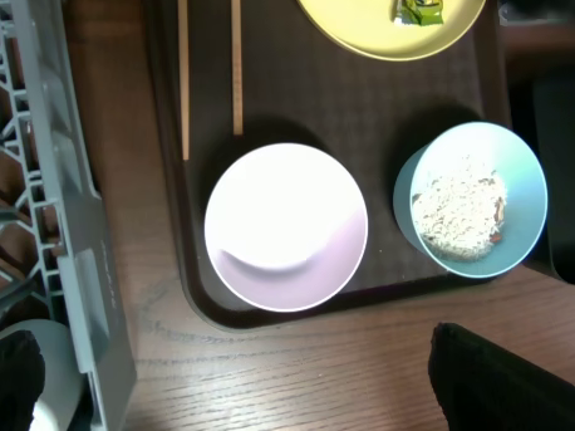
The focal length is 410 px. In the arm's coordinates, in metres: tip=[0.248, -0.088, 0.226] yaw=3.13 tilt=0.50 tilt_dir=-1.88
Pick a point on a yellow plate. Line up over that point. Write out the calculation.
Yellow plate: pixel (349, 4)
Where the gripper would land: (181, 254)
Error right in the picture: about 0.138 m
Error up in the picture: about 0.211 m
Picture right, in the arm's axes = (cos(yaw), sin(yaw)) = (cos(3.13), sin(3.13)) = (-1.000, 0.012)
Picture up, in the arm's axes = (-sin(yaw), cos(yaw)) = (-0.012, -1.000)
Move = error right * picture right + error up * picture up = 0.138 * (-1.000, 0.012) + 0.211 * (-0.012, -1.000) = (-0.141, -0.209) m
Target = tip + move = (0.248, -0.088) + (-0.141, -0.209) = (0.107, -0.297) m
Distance to move = sqrt((-0.141)^2 + (-0.209)^2) = 0.252 m
Lined up before the move (within 0.02 m)? 0.252 >= 0.02, so no
